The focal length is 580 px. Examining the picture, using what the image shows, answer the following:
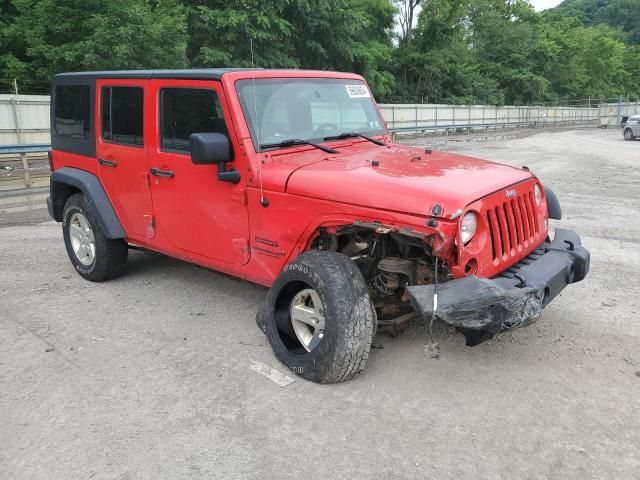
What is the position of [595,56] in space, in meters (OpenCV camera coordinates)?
(34.16, -22.76, 71.31)

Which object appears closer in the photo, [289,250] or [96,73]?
[289,250]

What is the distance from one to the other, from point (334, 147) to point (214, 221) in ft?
3.63

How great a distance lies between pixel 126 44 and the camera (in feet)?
62.7

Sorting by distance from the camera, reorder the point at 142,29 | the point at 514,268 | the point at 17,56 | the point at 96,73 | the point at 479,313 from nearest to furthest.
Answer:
the point at 479,313 < the point at 514,268 < the point at 96,73 < the point at 142,29 < the point at 17,56

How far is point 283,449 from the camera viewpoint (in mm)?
3057

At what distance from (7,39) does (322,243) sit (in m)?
23.2

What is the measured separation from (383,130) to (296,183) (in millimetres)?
1645

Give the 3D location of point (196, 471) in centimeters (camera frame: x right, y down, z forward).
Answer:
(-62, 117, 289)

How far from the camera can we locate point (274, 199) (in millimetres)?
4008

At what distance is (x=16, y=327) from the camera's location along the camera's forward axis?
4707 mm

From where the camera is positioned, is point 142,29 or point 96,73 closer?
point 96,73

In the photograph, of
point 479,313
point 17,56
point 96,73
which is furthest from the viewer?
point 17,56

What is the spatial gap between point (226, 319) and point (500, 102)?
173 feet

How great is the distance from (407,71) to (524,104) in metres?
16.7

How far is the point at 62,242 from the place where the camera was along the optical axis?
7.52 metres

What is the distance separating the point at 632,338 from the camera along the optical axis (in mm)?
4324

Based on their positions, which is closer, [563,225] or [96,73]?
[96,73]

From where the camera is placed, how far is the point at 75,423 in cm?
332

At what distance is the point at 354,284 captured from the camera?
3.57m

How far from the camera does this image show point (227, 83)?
423 cm

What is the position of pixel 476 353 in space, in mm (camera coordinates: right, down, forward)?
(1119, 812, 4113)

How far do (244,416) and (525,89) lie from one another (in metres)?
59.5
